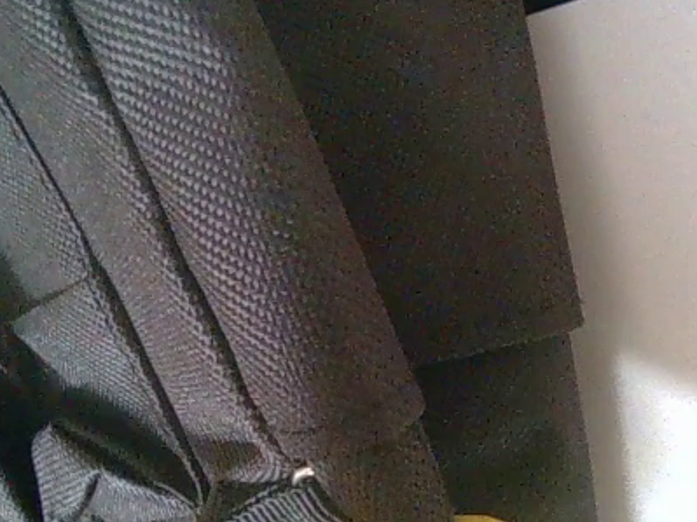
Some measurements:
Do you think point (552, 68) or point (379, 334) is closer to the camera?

Point (379, 334)

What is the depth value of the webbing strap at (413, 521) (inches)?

2.9 inches

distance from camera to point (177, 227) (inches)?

3.2 inches

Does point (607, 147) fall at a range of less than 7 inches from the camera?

Yep

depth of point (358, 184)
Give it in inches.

4.3 inches

